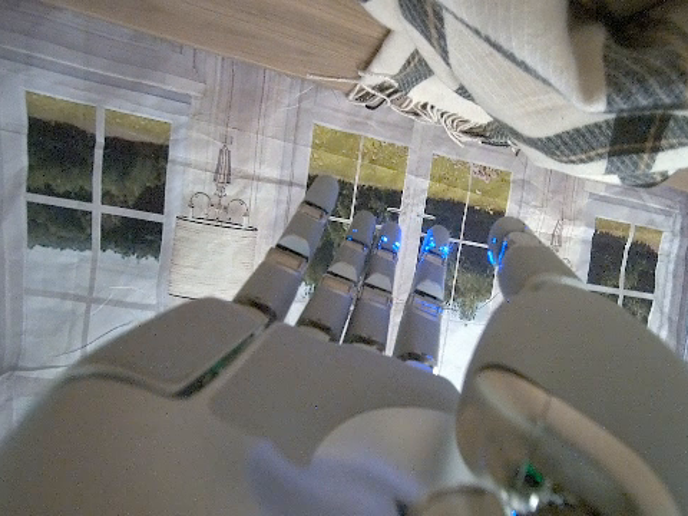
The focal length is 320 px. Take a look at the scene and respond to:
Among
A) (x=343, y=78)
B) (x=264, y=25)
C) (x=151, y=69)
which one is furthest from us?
(x=151, y=69)

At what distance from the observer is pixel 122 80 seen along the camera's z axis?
1.619 feet

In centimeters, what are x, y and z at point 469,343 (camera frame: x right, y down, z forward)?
(22.9, 14.4, 54.6)

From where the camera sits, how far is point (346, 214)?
52.3 centimetres

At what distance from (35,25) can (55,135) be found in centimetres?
12.1

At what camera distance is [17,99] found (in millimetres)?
488

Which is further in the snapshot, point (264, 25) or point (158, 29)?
point (158, 29)

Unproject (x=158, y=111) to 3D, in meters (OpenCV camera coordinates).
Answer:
(-0.252, -0.188, 0.499)

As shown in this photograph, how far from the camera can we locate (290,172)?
1.682 feet

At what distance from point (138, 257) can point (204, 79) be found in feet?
0.84

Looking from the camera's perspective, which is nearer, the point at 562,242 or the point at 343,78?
the point at 343,78

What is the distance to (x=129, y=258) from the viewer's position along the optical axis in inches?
20.44

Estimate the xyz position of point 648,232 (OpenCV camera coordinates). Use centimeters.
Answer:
(60.9, -4.7, 55.2)

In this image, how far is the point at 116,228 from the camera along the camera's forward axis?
51.6 cm

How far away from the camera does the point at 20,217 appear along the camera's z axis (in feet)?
1.67

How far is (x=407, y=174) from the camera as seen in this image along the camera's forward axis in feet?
1.71

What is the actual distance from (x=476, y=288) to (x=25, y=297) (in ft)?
2.23

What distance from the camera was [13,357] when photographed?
0.53m

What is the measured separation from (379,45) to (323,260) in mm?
288

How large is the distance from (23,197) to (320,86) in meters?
0.42

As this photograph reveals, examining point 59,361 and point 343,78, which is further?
point 59,361

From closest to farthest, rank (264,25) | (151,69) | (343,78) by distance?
(264,25)
(343,78)
(151,69)

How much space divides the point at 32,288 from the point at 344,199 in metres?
0.45
